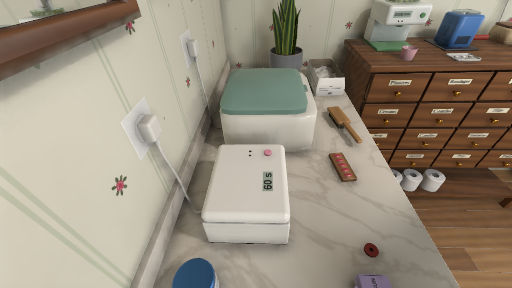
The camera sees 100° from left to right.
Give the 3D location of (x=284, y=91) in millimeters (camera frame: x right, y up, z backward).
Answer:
(81, 150, -616)

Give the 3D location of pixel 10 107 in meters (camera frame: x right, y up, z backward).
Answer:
(-0.211, 0.031, -0.185)

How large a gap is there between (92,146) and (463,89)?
3.885ft

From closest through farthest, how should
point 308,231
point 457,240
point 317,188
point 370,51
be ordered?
point 308,231 → point 317,188 → point 370,51 → point 457,240

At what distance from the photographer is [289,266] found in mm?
404

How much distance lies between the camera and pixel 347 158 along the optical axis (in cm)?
61.4

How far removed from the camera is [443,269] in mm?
390

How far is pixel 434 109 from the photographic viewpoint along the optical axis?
90.1cm

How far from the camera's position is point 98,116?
0.923 feet

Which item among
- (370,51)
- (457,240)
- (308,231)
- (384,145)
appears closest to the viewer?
(308,231)

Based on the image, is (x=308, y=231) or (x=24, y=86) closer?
(x=24, y=86)

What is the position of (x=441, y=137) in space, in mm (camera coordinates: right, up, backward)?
(855, 30, -994)

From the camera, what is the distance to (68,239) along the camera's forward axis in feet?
0.784

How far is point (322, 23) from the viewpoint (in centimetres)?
102.0

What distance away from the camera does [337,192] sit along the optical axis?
0.526 m

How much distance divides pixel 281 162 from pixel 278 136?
14.2cm

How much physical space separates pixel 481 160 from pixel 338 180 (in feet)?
3.458

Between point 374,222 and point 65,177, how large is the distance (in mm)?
533

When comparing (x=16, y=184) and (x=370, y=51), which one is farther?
(x=370, y=51)

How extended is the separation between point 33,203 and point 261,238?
1.088ft

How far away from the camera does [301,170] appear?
1.921 feet
